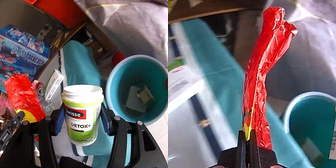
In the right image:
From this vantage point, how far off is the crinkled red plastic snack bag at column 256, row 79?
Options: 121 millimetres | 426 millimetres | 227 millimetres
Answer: 121 millimetres
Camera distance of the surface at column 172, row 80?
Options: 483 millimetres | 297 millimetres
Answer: 297 millimetres
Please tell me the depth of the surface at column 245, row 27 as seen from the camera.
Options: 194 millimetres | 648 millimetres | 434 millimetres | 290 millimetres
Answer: 648 millimetres
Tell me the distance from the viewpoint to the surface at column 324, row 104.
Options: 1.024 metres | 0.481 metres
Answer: 0.481 metres
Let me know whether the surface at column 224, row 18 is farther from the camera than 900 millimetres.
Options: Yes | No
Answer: No
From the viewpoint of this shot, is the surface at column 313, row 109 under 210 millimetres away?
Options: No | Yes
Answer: No
